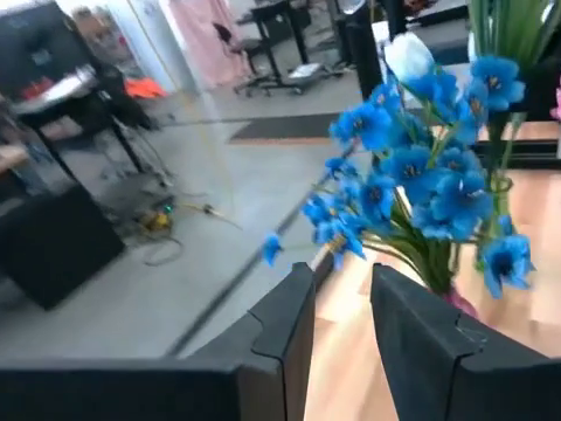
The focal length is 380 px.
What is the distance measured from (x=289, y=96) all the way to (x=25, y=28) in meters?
2.469

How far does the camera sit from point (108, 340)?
2011 millimetres

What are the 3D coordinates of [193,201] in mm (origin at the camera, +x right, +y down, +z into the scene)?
(-667, -68, 2998)

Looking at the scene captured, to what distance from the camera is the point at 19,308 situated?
101.27 inches

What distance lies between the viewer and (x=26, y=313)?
248.9cm

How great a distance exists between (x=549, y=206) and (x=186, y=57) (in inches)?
209.75

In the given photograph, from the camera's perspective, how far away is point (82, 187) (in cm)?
242.7

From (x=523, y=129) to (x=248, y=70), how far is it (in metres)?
4.511

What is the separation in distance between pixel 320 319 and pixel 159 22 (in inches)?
209.15

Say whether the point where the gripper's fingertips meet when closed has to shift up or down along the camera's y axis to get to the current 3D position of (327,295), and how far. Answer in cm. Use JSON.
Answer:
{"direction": "down", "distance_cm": 10.4}

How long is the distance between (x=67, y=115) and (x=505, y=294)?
3.190 m

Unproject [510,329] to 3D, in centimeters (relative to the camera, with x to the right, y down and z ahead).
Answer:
(26.2, 13.5, 40.9)

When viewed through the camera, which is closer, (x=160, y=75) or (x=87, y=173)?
(x=87, y=173)

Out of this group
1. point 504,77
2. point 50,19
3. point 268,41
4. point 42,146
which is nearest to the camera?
point 504,77

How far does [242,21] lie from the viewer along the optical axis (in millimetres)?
3982

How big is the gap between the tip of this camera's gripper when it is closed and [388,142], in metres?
0.176

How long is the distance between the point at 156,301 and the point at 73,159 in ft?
8.700

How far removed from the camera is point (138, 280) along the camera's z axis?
93.74 inches

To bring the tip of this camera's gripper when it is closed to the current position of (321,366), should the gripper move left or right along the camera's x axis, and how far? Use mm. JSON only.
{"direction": "right", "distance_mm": 33}

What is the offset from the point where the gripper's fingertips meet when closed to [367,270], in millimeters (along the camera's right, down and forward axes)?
(114, 71, 455)

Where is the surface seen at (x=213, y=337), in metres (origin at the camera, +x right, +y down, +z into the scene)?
(-0.309, 0.591, 1.784)

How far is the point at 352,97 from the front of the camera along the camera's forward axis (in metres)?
3.688

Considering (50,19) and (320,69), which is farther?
(320,69)

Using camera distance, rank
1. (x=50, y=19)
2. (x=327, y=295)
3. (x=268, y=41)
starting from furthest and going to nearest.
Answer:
(x=268, y=41)
(x=50, y=19)
(x=327, y=295)

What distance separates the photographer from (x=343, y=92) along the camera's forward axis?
3892 millimetres

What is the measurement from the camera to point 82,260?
2500 mm
